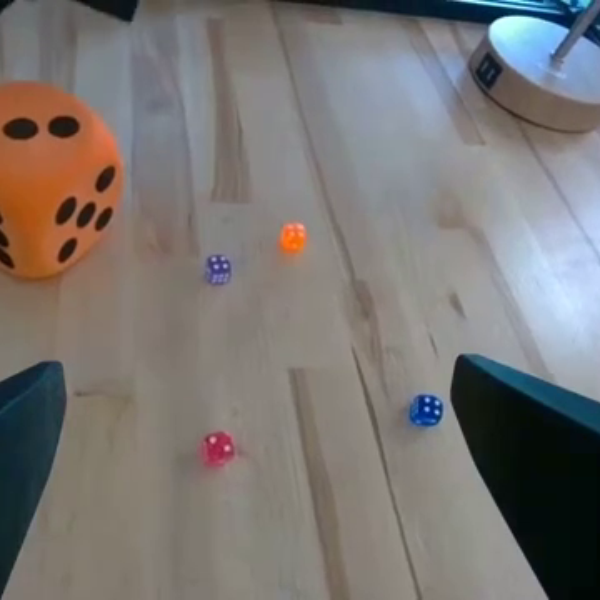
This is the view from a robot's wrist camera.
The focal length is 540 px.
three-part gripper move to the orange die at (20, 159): 11.1 cm left; 2.5 cm up; 18.1 cm forward
